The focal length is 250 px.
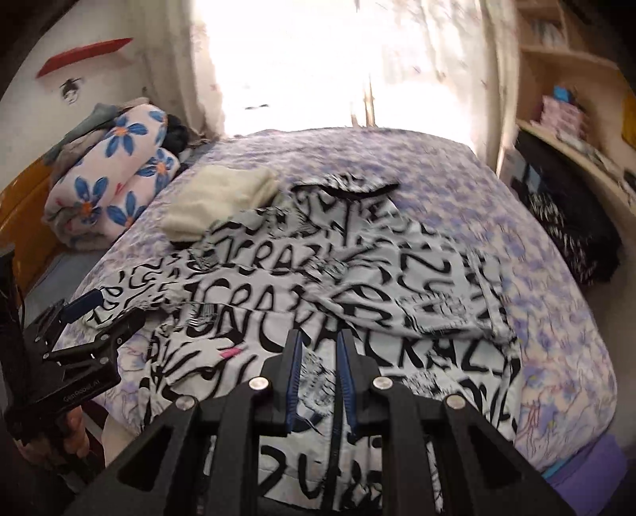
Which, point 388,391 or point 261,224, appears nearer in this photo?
point 388,391

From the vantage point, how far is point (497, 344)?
1.012 feet

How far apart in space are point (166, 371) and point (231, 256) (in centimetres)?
29.3

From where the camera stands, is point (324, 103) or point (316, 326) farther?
point (324, 103)

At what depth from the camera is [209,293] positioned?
43.9 centimetres

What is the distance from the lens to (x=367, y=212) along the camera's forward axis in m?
0.58

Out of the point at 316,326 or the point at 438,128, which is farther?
the point at 438,128

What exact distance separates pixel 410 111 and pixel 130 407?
66.18 inches

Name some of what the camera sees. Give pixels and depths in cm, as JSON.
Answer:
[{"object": "jacket", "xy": [338, 301], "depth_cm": 40.3}]

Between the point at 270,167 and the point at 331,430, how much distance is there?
2.920 ft

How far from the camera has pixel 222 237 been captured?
52.5 cm

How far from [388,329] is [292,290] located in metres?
0.19

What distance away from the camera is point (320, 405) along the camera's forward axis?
263 millimetres

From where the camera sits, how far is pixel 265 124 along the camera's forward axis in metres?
1.35

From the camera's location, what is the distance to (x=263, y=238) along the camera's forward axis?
0.56m

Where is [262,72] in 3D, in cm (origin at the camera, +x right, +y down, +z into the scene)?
(-33.8, -121.9, 106.6)

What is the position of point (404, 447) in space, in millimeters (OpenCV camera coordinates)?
(22, 45, 48)

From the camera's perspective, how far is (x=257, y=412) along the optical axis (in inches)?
2.60
